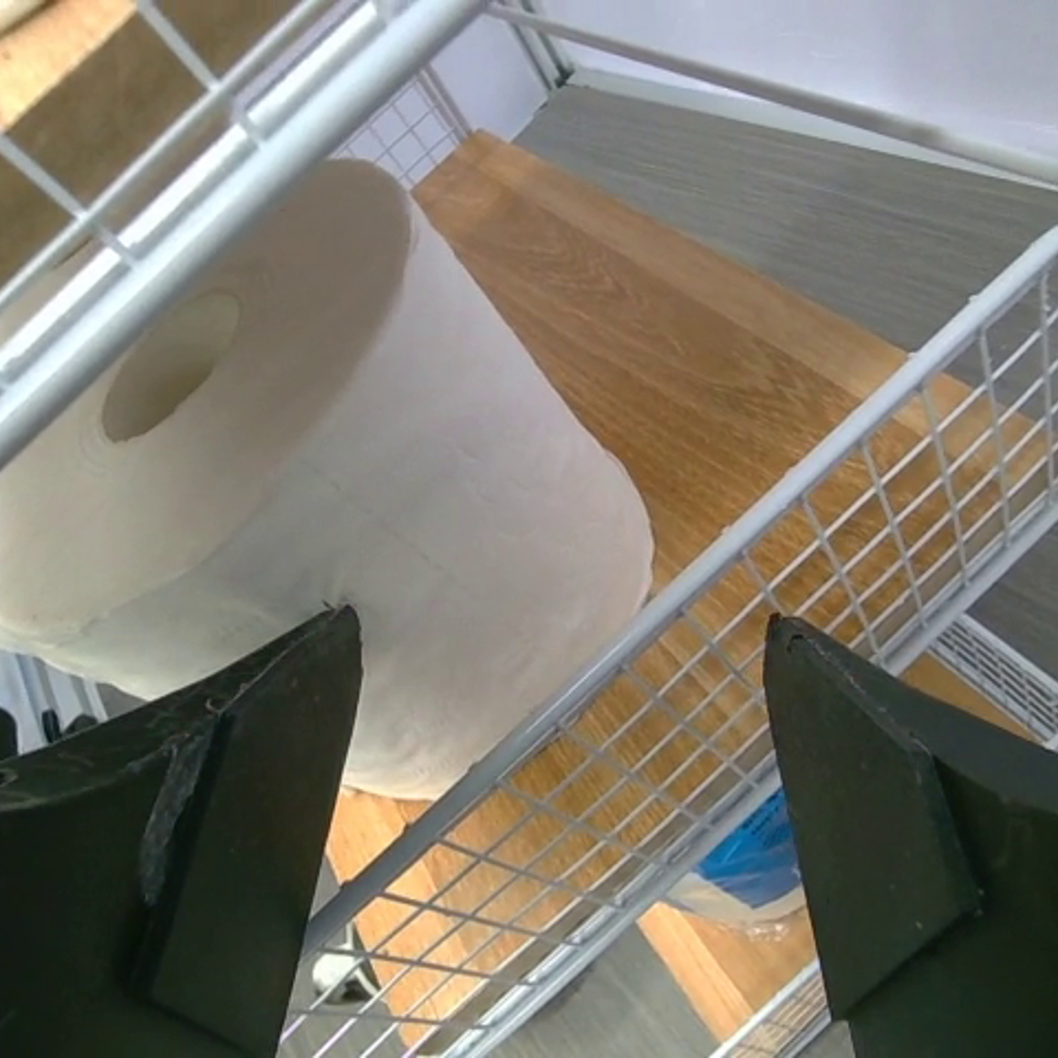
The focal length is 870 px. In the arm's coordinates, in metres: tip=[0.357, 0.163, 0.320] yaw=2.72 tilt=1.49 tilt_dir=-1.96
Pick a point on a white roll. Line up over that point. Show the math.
White roll: pixel (331, 430)
Spot straight below the gripper: (555, 631)
Offset right in the image ≈ -0.015 m
Offset up in the image ≈ 0.015 m
Image right, in the arm's axes = (cos(yaw), sin(yaw)) = (cos(2.72), sin(2.72)) = (-0.912, 0.409)
Image up, in the arm's axes = (-sin(yaw), cos(yaw)) = (-0.409, -0.912)
Move = offset right * image right + offset up * image up = -0.015 * (-0.912, 0.409) + 0.015 * (-0.409, -0.912) = (0.008, -0.020) m
Target = tip + move = (0.357, 0.163) + (0.008, -0.020) = (0.365, 0.143) m
Length of the move = sqrt(0.008^2 + (-0.020)^2) = 0.022 m
Lined up already (within 0.02 m)? 0.022 >= 0.02, so no
